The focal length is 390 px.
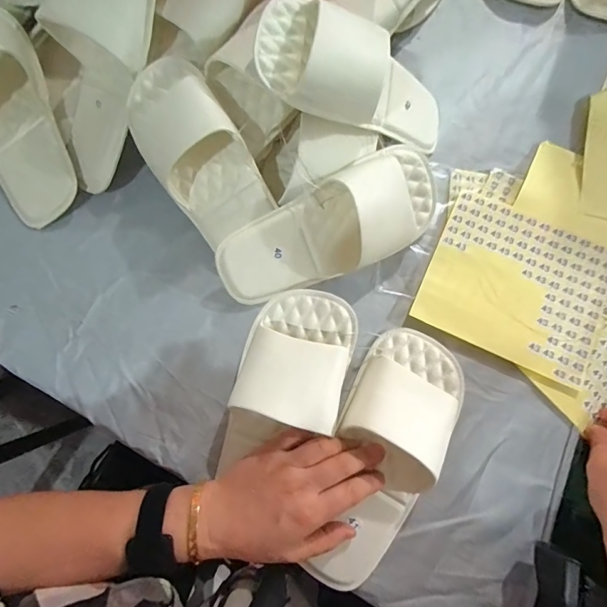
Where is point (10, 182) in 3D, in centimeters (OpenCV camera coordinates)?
(-33.4, -13.7, 42.4)

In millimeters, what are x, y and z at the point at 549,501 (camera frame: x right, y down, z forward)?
(217, 176, 352)

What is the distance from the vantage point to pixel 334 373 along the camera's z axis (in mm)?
336

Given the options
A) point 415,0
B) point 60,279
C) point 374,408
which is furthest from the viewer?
point 415,0

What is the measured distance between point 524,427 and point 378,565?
0.183m

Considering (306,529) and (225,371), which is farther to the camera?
(225,371)

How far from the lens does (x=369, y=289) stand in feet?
1.316

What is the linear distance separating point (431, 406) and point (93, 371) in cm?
33.2

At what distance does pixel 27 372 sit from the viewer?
0.385 m

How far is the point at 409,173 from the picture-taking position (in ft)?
1.293

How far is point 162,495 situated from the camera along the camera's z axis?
0.312 metres

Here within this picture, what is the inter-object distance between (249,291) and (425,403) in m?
0.193

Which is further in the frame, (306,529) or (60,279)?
(60,279)

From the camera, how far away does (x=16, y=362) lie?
15.32 inches

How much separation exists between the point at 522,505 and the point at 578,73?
492mm

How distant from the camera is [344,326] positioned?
0.360 m

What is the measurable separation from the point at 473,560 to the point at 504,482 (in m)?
0.073

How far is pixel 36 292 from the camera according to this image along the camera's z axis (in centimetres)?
41.9

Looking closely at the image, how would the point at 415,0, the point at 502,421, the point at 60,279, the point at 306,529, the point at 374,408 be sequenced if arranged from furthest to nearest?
the point at 415,0
the point at 60,279
the point at 502,421
the point at 374,408
the point at 306,529

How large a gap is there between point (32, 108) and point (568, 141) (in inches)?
24.05

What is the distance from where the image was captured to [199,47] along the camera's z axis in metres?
0.378

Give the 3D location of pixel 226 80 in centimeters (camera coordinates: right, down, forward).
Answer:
(-7.9, -22.6, 39.0)
